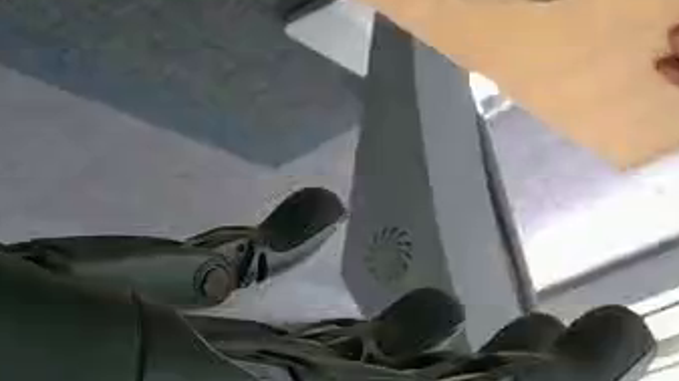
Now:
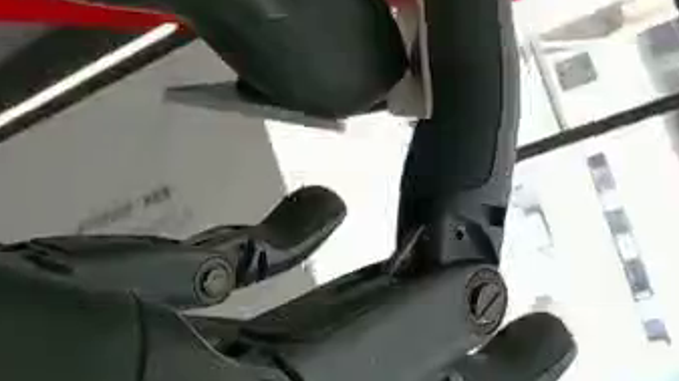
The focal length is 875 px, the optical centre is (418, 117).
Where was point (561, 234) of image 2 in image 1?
out of view
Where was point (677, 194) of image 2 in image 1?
out of view
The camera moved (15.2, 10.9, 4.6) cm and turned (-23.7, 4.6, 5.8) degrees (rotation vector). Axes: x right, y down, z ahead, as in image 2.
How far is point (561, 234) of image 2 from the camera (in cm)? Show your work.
Same point in image 1: out of view, so can't triangulate
Estimated depth ≈ 386.6 cm
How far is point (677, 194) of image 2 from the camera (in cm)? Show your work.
Same point in image 1: out of view, so can't triangulate
Estimated depth ≈ 360.3 cm
